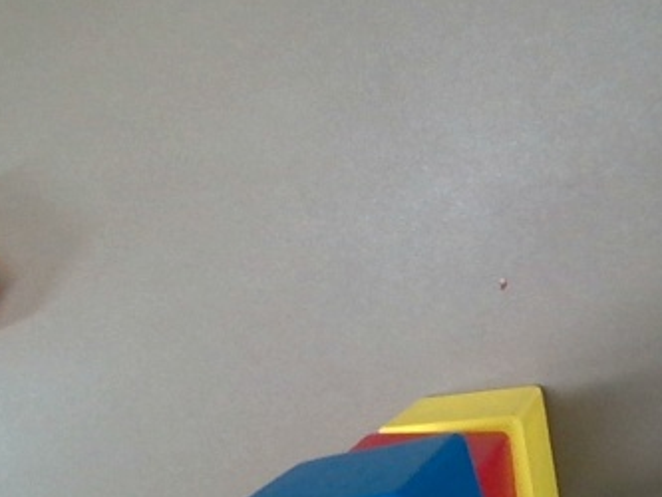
Input: Which of the surface at (519, 94) and the surface at (243, 48) is at the front, depth-wise?
Output: surface at (519, 94)
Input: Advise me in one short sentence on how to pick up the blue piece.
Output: Grip it gently by opposite sides and lift it slowly so the pieces touching it aren't knocked.
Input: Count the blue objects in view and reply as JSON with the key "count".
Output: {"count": 1}
Input: closer to camera: the yellow block located at (511, 432) or the surface at (156, 488)?
Output: yellow block located at (511, 432)
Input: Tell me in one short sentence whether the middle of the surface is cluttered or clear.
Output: The middle of the surface is clear.
Input: Nearer to camera: the surface at (428, 193), or the surface at (146, 478)?
Output: surface at (428, 193)
Input: Straight-line distance, the yellow block located at (511, 432) to the surface at (80, 372) in inches? A rough figure will do.
Output: 9
